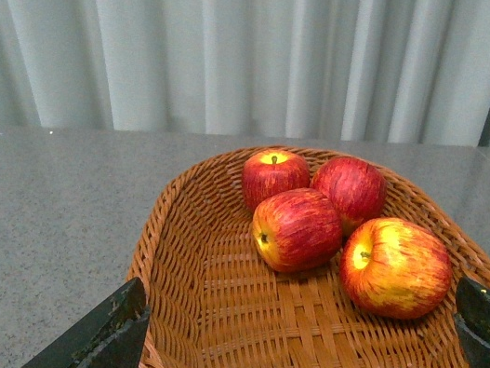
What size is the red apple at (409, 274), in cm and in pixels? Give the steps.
Physical span ≈ 7.2 cm
Endpoints: (344, 249), (448, 289)
Span in the image = √((448 - 344)² + (289 - 249)²) = 111 px
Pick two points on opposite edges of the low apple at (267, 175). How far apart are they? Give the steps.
Physical span ≈ 6.6 cm
Endpoints: (242, 187), (305, 159)
Span in the image = √((305 - 242)² + (187 - 159)²) = 69 px
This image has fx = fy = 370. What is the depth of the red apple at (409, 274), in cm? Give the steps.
Distance from the camera = focal length · physical span / span in the image = 370 · 7.2 / 111 = 24.0 cm
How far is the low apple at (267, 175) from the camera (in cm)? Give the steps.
Distance from the camera = focal length · physical span / span in the image = 370 · 6.6 / 69 = 35.4 cm
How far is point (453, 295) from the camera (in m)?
0.25
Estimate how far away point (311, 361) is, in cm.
23.9
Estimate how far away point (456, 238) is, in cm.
27.5
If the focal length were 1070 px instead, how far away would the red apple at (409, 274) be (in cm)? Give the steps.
Distance from the camera = focal length · physical span / span in the image = 1070 · 7.2 / 111 = 69.4 cm
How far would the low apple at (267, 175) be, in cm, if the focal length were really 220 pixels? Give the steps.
Distance from the camera = focal length · physical span / span in the image = 220 · 6.6 / 69 = 21.0 cm
